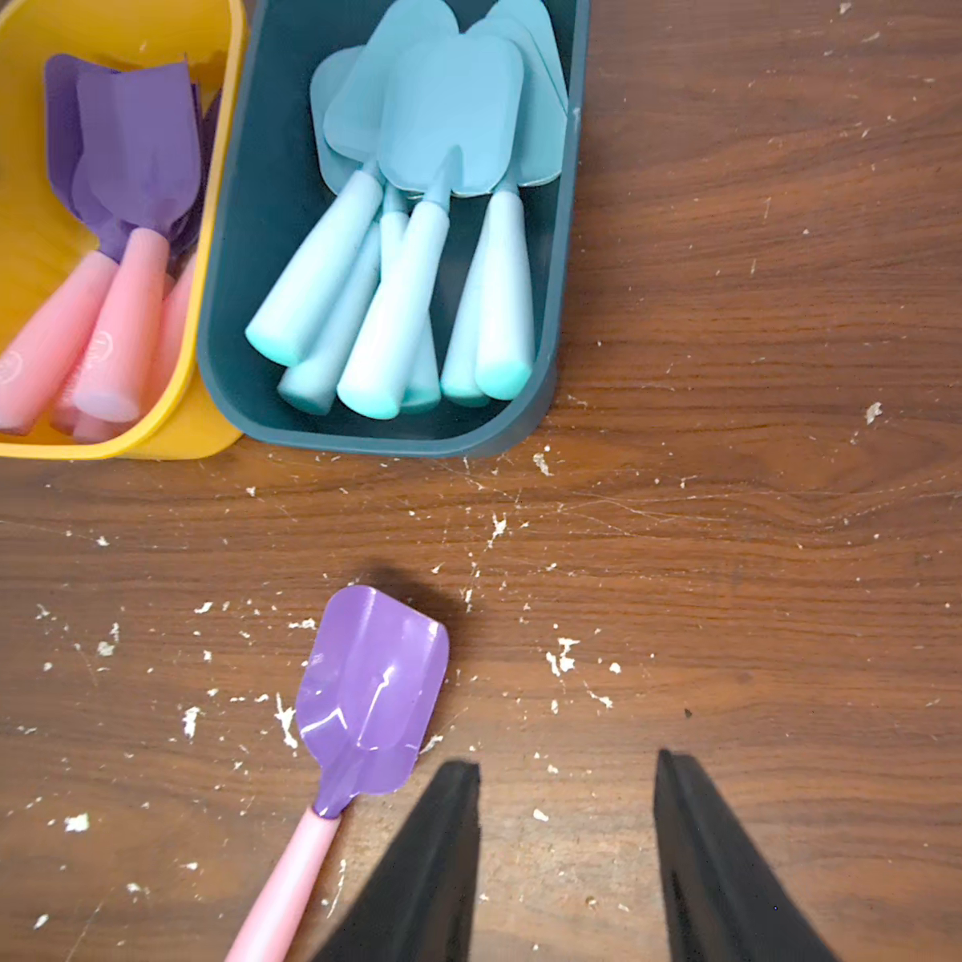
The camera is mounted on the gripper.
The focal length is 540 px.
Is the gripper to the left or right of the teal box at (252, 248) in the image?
Right.

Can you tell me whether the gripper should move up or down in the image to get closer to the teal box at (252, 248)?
Up.

